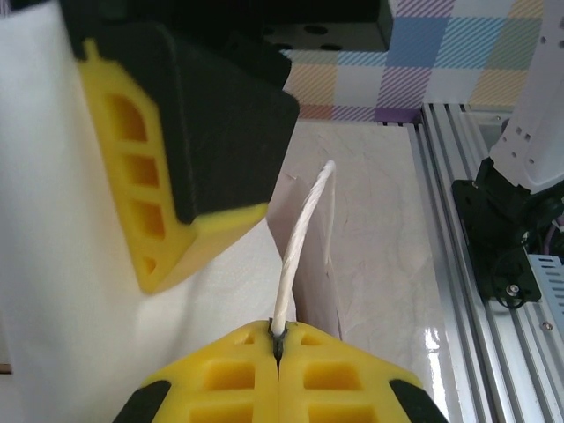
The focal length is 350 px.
What's farther from the viewpoint: the point at column 504, row 66 or the point at column 156, row 107?
Answer: the point at column 504, row 66
What's farther from the viewpoint: the point at column 404, row 171 or the point at column 211, row 258?
Answer: the point at column 404, row 171
What's farther from the viewpoint: the point at column 524, row 65 or the point at column 53, row 167?
Answer: the point at column 524, row 65
